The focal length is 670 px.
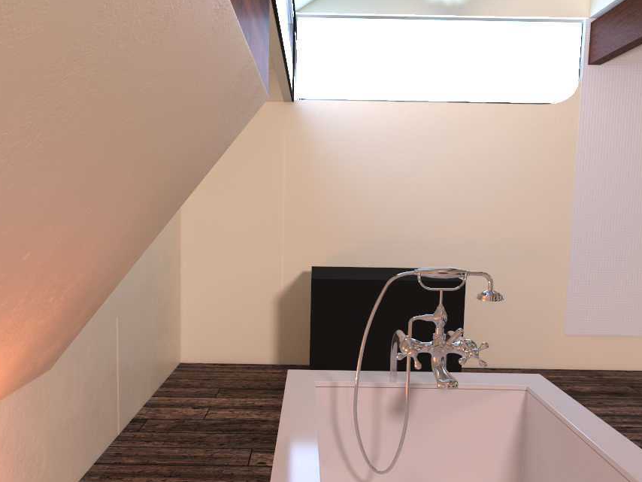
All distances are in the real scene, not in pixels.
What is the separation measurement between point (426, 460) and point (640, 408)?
262 centimetres

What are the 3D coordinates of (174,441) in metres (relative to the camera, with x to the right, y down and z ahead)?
(-0.73, 1.00, 3.27)

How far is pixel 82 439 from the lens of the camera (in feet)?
9.18

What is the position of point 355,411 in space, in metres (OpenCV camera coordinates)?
(0.10, 0.47, 1.81)

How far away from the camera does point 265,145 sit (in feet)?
15.8

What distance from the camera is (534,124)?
4.82m

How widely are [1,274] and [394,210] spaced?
3.78m

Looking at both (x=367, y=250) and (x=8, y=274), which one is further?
(x=367, y=250)

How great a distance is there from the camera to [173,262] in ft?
15.1

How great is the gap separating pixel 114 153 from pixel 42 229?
202 millimetres

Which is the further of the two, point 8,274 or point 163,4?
point 8,274

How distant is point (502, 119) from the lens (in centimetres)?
481

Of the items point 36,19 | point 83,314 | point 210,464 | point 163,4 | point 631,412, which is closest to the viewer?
point 36,19

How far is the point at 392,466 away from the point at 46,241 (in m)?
1.06

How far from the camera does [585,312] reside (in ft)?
16.1

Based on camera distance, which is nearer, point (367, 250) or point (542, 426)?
point (542, 426)

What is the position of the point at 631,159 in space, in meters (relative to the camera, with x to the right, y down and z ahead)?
(2.22, -0.58, 4.83)

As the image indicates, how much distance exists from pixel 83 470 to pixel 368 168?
2.85 metres

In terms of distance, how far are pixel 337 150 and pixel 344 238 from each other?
0.64 metres

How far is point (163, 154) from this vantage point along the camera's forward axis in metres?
1.65

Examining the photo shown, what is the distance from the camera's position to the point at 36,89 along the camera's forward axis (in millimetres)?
861

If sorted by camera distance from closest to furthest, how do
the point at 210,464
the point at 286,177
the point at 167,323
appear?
1. the point at 210,464
2. the point at 167,323
3. the point at 286,177

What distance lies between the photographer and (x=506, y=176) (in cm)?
483
